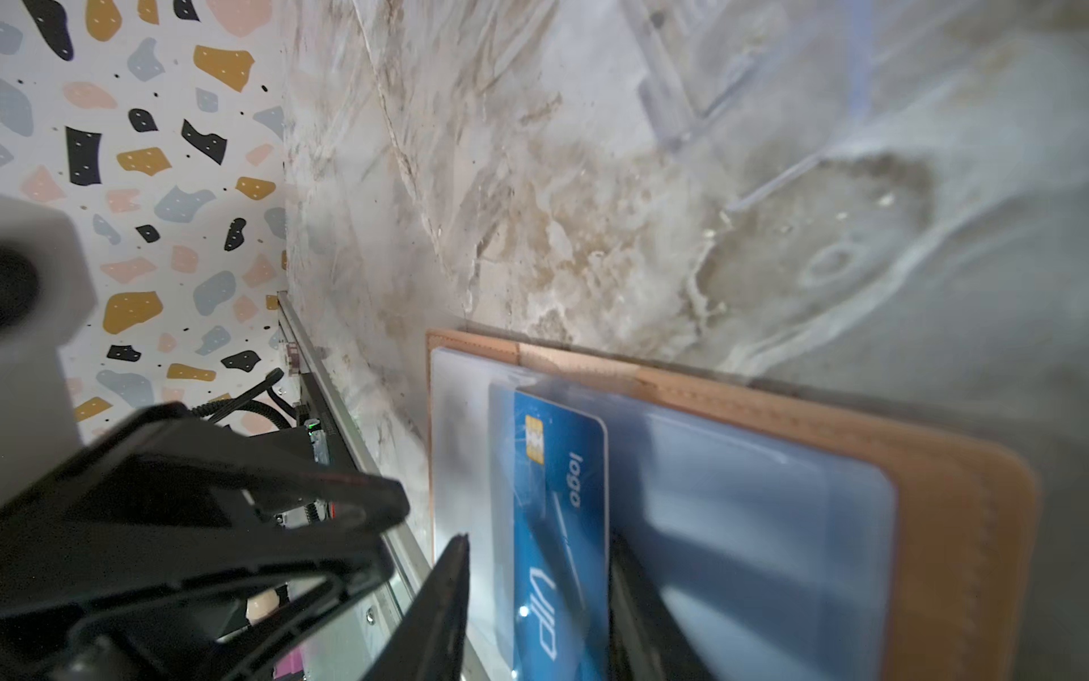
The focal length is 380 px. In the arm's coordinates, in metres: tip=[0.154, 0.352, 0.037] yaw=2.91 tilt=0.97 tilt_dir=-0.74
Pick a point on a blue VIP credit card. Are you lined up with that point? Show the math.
Blue VIP credit card: pixel (561, 448)
Where the gripper would land if lowered straight down: (557, 544)
Offset right in the image ≈ 0.002 m
Offset up in the image ≈ 0.024 m
Image right, in the arm's axes = (cos(yaw), sin(yaw)) = (cos(2.91), sin(2.91)) = (-0.973, 0.230)
Image up, in the arm's axes = (-sin(yaw), cos(yaw)) = (-0.230, -0.973)
Move = offset right · image right + offset up · image up = 0.002 · (-0.973, 0.230) + 0.024 · (-0.230, -0.973) = (-0.007, -0.023) m
Target = tip + move = (0.154, 0.352) + (-0.007, -0.023) = (0.147, 0.329) m
Distance to move = √((-0.007)² + (-0.023)²) = 0.024 m
Lined up (within 0.02 m)? 0.024 ≥ 0.02, so no
